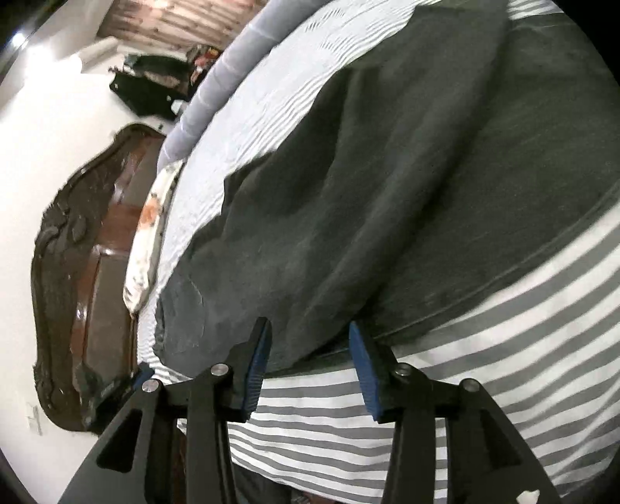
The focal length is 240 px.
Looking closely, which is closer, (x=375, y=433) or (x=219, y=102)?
(x=375, y=433)

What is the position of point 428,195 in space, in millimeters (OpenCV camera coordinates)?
(67, -37, 116)

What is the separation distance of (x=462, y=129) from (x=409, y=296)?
10.8 cm

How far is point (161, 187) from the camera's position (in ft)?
2.788

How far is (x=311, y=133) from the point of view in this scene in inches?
6.83

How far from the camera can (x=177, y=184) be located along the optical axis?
0.896 m

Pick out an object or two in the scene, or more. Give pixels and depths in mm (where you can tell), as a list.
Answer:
- dark wooden headboard [85,271]
- pants [407,186]: 120 mm

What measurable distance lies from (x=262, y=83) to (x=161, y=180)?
0.683 meters

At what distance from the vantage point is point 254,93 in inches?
18.14

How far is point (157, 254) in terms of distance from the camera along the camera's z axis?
2.445 feet

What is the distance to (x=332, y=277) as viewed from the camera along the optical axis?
0.455 feet

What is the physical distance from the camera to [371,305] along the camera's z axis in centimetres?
13.1

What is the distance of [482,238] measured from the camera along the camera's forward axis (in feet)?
0.306

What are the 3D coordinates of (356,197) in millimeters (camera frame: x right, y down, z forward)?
(31, -41, 146)

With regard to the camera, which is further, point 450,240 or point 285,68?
point 285,68

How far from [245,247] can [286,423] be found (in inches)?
6.66

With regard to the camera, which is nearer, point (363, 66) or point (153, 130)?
point (363, 66)

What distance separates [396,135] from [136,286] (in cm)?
86.8
